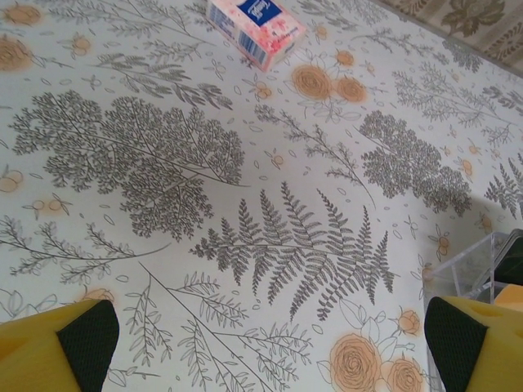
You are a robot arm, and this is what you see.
Relative to the gripper's current aim, how far over and up or down is the pink-and-white packet at 255,29 in cm? Digits only. Count right and up as positive.
-1.0, +8.2
Compute the depth of the pink-and-white packet at 255,29 in camera coordinates. Give it in cm. Digits only.
26.4
